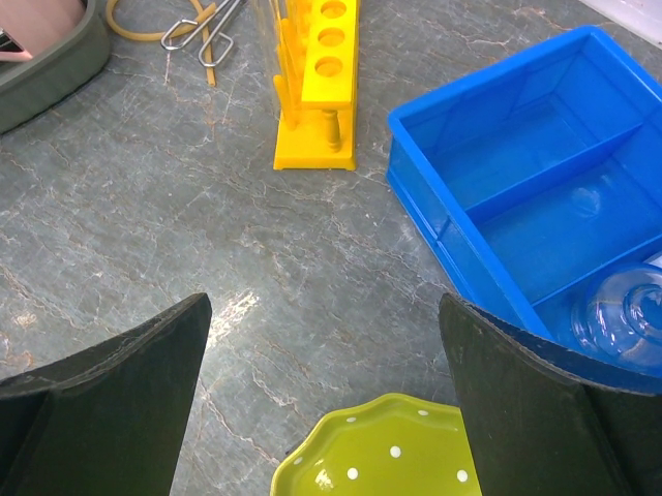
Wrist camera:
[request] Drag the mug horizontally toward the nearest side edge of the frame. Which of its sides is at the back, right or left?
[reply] Right
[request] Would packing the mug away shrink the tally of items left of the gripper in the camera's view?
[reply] Yes
